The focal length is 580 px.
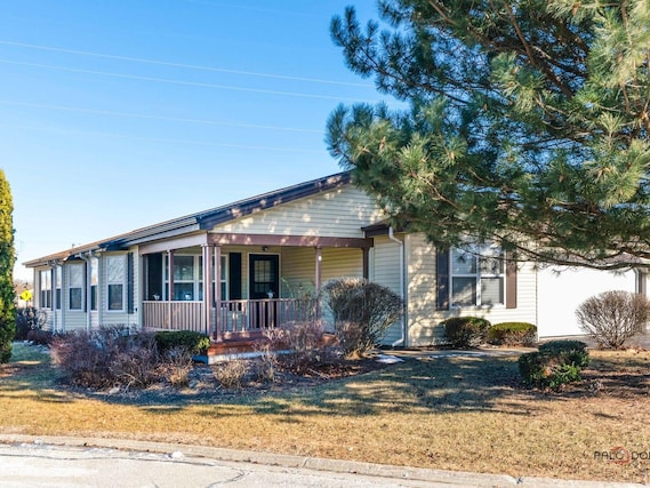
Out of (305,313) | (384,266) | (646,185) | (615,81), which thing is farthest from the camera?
(384,266)

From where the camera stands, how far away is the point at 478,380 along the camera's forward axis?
967cm

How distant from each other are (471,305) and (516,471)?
32.0 feet

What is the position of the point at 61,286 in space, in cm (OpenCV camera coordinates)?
(-937, 150, 2098)

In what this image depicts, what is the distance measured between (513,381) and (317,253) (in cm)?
618

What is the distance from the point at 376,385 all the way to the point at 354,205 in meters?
6.52

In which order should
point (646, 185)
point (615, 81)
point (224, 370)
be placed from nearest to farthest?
1. point (615, 81)
2. point (646, 185)
3. point (224, 370)

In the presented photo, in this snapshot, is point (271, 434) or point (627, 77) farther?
point (271, 434)

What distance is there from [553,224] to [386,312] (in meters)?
5.73

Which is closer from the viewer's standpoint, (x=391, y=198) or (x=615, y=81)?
(x=615, y=81)

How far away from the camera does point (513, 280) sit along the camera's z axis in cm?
1544

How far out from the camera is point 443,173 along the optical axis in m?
6.84

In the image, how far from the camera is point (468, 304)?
48.9 feet

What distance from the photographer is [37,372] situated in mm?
12643

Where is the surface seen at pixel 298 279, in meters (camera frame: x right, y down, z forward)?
(-0.78, 1.05, 17.38)

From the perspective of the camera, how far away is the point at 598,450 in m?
5.88

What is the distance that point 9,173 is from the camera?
1292cm

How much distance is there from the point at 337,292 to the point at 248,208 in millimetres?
2949

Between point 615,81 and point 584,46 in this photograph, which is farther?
point 584,46

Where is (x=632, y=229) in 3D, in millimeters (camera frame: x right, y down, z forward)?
(3578, -173, 6721)

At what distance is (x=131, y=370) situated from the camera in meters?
10.0

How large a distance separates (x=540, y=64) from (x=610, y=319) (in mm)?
7773

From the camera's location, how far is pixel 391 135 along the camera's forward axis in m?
7.03
